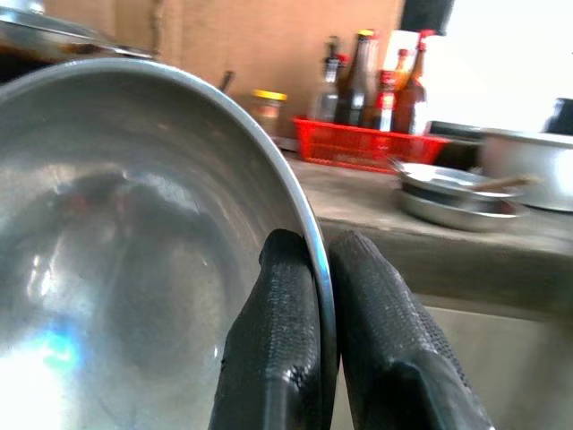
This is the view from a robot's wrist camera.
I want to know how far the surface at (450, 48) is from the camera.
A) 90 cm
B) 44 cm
A) 90 cm
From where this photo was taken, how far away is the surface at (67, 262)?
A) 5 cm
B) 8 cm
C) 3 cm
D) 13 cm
D) 13 cm
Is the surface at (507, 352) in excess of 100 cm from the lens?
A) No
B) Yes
A) No
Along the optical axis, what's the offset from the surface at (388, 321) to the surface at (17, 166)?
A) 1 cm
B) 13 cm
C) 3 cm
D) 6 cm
D) 6 cm
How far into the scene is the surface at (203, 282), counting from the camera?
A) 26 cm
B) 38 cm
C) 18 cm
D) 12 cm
D) 12 cm
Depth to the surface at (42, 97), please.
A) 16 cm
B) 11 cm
B) 11 cm
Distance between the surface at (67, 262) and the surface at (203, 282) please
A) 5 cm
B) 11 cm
A) 5 cm
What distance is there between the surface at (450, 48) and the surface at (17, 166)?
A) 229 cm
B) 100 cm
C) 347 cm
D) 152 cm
B) 100 cm
